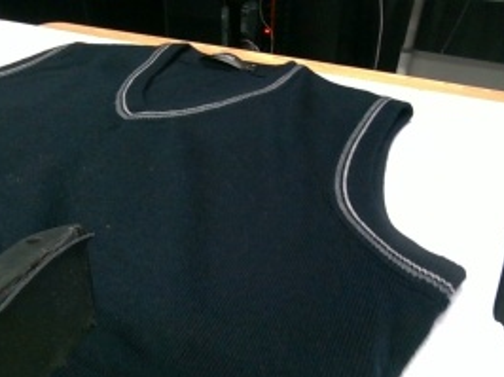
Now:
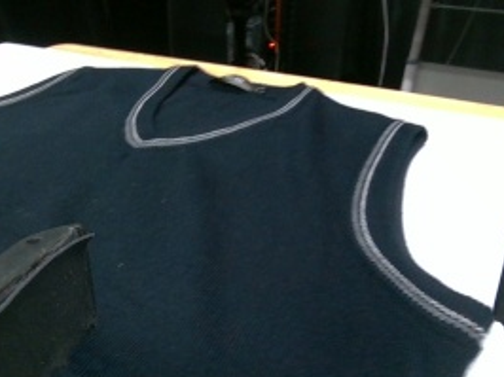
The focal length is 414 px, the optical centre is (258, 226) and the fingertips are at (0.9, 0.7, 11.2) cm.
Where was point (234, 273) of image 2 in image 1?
[217, 235]
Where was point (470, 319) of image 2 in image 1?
[441, 276]
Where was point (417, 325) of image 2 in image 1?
[390, 279]
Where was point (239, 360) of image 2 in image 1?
[220, 311]
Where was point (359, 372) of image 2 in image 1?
[331, 318]
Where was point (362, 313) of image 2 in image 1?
[339, 269]
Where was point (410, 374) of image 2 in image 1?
[380, 320]
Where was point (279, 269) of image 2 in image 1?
[261, 231]
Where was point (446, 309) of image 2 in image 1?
[418, 267]
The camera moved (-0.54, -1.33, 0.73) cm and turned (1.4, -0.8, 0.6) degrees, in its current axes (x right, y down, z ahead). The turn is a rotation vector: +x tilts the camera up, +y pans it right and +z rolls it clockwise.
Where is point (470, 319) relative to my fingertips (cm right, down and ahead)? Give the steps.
Match in image 1: (441, 276)
Lens distortion: small
Without the rotation = (441, 276) rotated by (-1.4, 0.8, -0.6) degrees = (449, 285)
Shift in y = 285 - 319 = -34 px
Pixels from centre = 285 - 226 = 59 px
Depth = (focal length * move down - pixels from centre * move ahead) / shift = (414 * (-1.33) - 59 * 0.73) / (-34) = (-550.62 - 43.07) / (-34) = -593.69 / (-34) = 17.5 cm
Right of the camera = (x - centre x) * depth / focal length = (470 - 258) * 17.5 / 414 = 9.0 cm
Down from the camera = (y - centre y) * depth / focal length = (319 - 226) * 17.5 / 414 = 3.9 cm
From the fingertips = (right, down, depth) - fingertips = (9.0, 3.9, 17.5) - (0.9, 0.7, 11.2) = (8.1, 3.2, 6.3) cm
Would the fingertips close on that exact spot? no
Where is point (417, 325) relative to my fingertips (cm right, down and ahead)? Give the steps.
Match in image 1: (390, 279)
Lens distortion: small
Without the rotation = (390, 279) rotated by (-1.4, 0.8, -0.6) degrees = (397, 288)
Shift in y = 288 - 325 = -37 px
Pixels from centre = 288 - 226 = 62 px
Depth = (focal length * move down - pixels from centre * move ahead) / shift = (414 * (-1.33) - 62 * 0.73) / (-37) = (-550.62 - 45.26) / (-37) = -595.88 / (-37) = 16.1 cm
Right of the camera = (x - centre x) * depth / focal length = (417 - 258) * 16.1 / 414 = 6.2 cm
Down from the camera = (y - centre y) * depth / focal length = (325 - 226) * 16.1 / 414 = 3.9 cm
From the fingertips = (right, down, depth) - fingertips = (6.2, 3.9, 16.1) - (0.9, 0.7, 11.2) = (5.3, 3.2, 4.9) cm
Would the fingertips close on that exact spot? no
